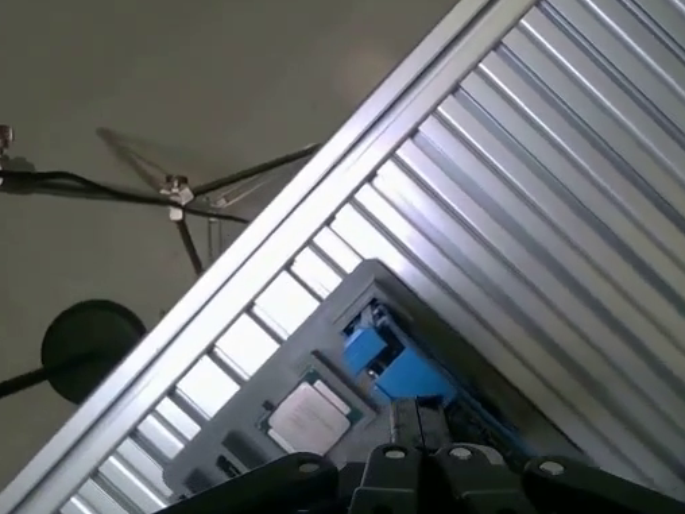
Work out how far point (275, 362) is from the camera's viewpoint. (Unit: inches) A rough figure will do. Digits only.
14
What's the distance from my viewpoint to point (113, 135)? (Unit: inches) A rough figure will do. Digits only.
48
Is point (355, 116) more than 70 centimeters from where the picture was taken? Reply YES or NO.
NO.
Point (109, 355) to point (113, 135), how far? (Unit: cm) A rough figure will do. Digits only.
49
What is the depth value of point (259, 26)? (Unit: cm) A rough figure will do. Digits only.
120
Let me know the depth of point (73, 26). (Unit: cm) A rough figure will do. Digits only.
124
